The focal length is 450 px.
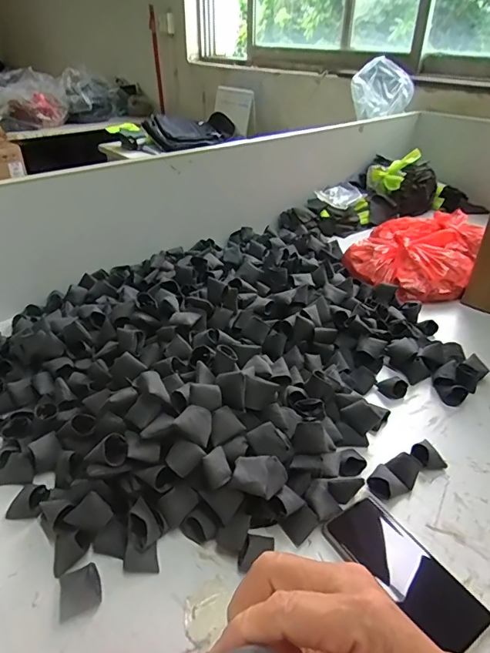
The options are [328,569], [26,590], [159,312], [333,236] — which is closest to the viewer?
[328,569]

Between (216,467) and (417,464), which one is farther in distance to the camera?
(417,464)

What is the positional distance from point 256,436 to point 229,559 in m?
0.13

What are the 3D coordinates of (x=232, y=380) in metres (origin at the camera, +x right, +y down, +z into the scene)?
(-0.015, 0.064, 0.530)

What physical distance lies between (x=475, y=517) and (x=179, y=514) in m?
0.34

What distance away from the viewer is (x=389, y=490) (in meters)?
0.53

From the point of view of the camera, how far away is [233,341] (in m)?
0.66

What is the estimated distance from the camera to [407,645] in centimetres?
18.6

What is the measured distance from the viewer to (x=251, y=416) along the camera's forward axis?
0.54 metres

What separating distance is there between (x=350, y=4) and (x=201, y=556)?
1909 mm

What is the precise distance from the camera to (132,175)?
1041 millimetres

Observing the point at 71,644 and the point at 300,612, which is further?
the point at 71,644

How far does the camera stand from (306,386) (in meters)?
0.63

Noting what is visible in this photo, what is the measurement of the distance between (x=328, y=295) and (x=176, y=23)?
2.13 metres

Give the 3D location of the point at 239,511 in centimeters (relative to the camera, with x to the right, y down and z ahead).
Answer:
(-0.6, 19.9, 48.0)

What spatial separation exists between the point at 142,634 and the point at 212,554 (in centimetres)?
9.7

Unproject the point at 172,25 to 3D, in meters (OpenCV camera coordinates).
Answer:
(-0.370, -1.527, 2.266)

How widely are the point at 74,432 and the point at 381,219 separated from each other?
1025 mm

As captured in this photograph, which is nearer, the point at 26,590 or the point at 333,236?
the point at 26,590

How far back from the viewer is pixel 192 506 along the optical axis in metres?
0.49

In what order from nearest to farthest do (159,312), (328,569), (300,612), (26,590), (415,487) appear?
(300,612) → (328,569) → (26,590) → (415,487) → (159,312)

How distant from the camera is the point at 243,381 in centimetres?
53.6

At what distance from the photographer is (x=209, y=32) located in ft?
7.56
